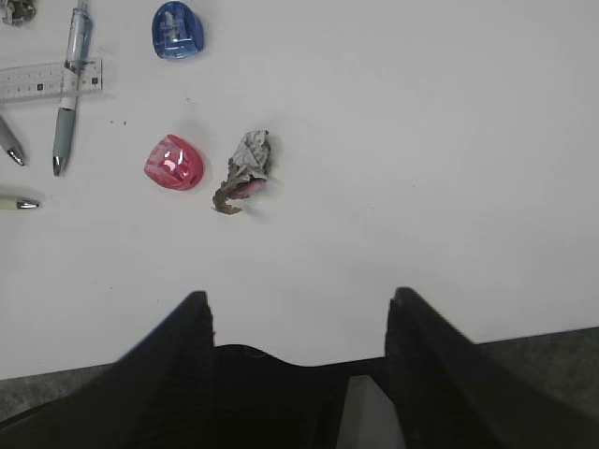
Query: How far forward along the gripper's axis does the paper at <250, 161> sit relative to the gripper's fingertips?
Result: 22.8cm
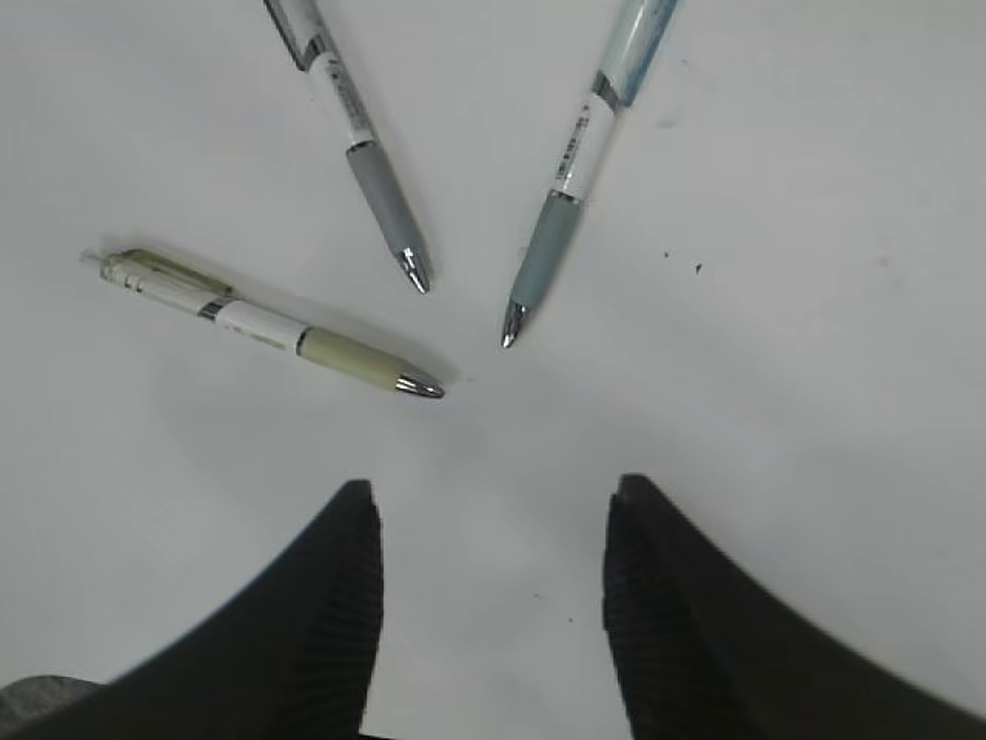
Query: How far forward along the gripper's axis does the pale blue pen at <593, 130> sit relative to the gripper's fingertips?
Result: 15.3cm
